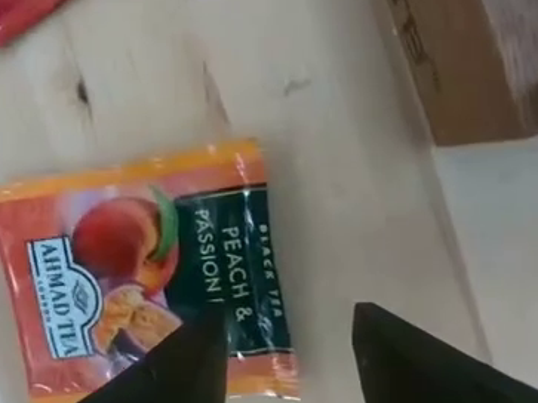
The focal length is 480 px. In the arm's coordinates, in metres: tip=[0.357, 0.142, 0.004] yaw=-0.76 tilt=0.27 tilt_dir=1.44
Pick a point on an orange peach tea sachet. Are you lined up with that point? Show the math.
Orange peach tea sachet: at (135, 242)
Where the gripper would land: (295, 299)
Offset right in the image: about -0.041 m
Offset up in the image: about 0.015 m
Image right, in the arm's axes = (cos(yaw), sin(yaw)) = (cos(-0.76), sin(-0.76)) = (0.725, -0.689)
Image up, in the arm's axes = (-sin(yaw), cos(yaw)) = (0.689, 0.725)
Move = offset right * image right + offset up * image up = -0.041 * (0.725, -0.689) + 0.015 * (0.689, 0.725) = (-0.019, 0.039) m
New position = tip + move = (0.357, 0.142) + (-0.019, 0.039) = (0.338, 0.181) m
Length of the move = sqrt((-0.019)^2 + 0.039^2) = 0.043 m
Lined up (within 0.02 m)? 0.043 >= 0.02, so no
